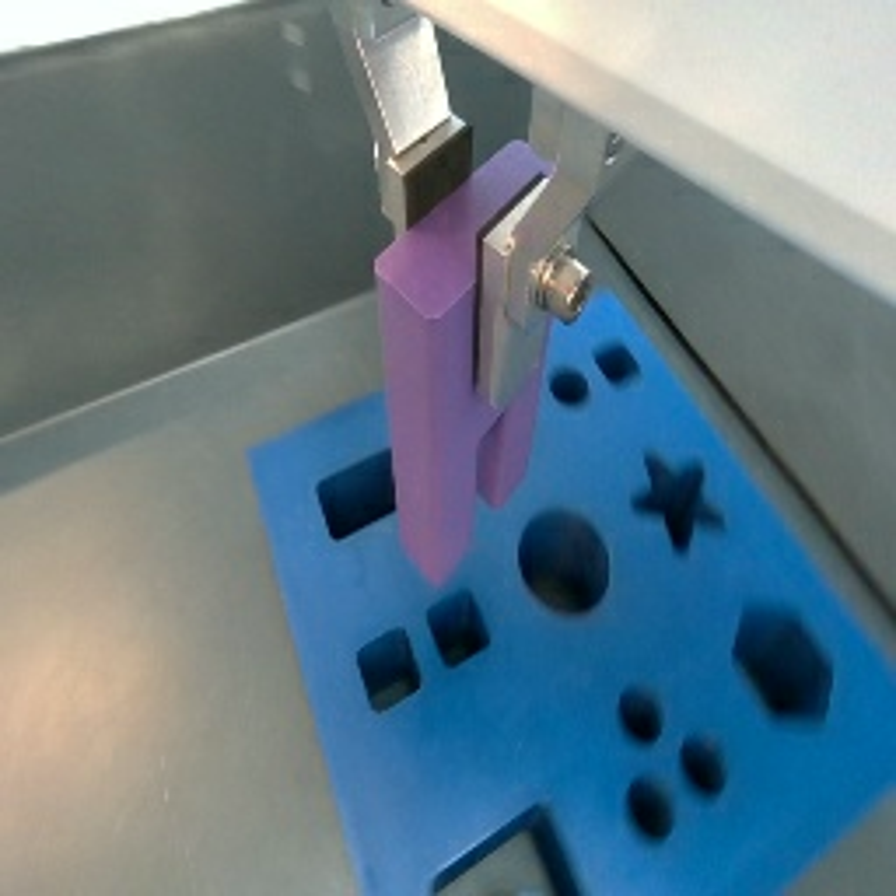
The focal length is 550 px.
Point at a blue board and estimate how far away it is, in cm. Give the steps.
Location: (631, 663)
Edge pixels: (324, 751), (796, 546)
Apparent size = sqrt((796 - 324)^2 + (751 - 546)^2) = 515 px
True size: about 22.7 cm
Depth = focal length * true size / apparent size = 550 * 22.7 / 515 = 24.2 cm
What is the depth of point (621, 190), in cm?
42.9
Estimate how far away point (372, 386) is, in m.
0.368
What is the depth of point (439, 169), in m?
0.132
